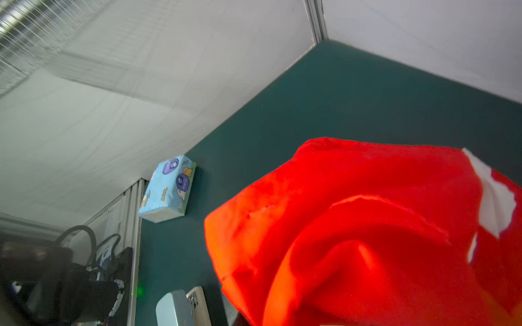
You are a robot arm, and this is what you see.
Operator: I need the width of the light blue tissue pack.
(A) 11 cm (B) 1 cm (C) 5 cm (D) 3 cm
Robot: A
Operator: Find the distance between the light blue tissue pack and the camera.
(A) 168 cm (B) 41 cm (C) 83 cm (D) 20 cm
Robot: B
